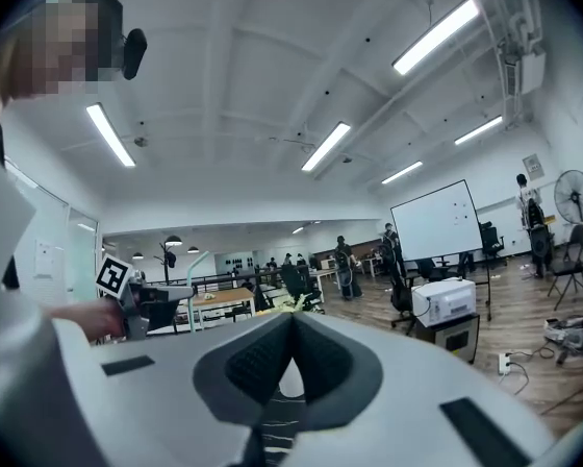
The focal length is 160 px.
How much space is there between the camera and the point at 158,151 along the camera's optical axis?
255.9 centimetres

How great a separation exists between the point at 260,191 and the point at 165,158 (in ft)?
7.862

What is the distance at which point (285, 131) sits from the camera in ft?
9.175

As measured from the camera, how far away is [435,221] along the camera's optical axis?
169.4 cm

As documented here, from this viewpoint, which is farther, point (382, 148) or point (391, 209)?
point (382, 148)

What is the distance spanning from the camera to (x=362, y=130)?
105.94 inches

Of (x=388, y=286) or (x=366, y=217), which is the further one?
(x=366, y=217)

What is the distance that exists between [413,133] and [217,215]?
4.850 metres

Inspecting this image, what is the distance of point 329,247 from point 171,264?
15.754 ft

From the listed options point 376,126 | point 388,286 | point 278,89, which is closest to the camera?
point 278,89

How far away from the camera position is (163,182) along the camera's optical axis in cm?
295.3

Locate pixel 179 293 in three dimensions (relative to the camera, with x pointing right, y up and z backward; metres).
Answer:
(-0.212, -0.114, -0.251)

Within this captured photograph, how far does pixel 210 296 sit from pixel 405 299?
8.553 ft

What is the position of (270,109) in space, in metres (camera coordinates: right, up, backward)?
(-0.379, 2.181, -2.346)

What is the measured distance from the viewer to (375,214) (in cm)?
490.4

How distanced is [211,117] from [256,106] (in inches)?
31.33

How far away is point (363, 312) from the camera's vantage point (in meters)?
2.553

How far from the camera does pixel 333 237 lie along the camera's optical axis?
5.771 metres

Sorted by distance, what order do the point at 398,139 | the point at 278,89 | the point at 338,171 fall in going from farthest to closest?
the point at 338,171 → the point at 398,139 → the point at 278,89

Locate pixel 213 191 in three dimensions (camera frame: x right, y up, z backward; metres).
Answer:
(-1.761, 0.959, -3.295)

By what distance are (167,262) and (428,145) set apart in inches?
247.61

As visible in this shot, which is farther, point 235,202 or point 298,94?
point 235,202

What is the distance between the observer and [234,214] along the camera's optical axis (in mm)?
3327
